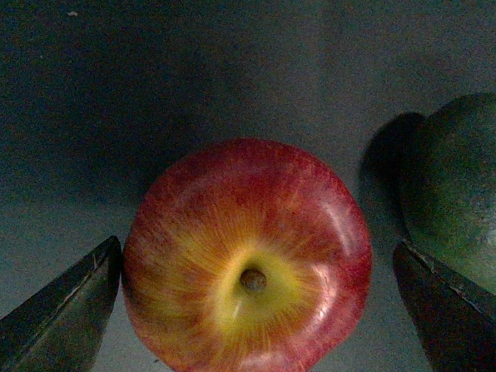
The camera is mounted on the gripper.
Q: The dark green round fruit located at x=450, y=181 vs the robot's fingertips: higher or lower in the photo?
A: higher
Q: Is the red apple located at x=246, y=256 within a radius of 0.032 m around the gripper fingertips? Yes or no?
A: yes
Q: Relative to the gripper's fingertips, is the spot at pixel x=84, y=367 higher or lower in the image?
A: lower
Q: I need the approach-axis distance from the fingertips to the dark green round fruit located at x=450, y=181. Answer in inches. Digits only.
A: 1.1
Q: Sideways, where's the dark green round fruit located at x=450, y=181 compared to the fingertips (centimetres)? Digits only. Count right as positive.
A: +7.4
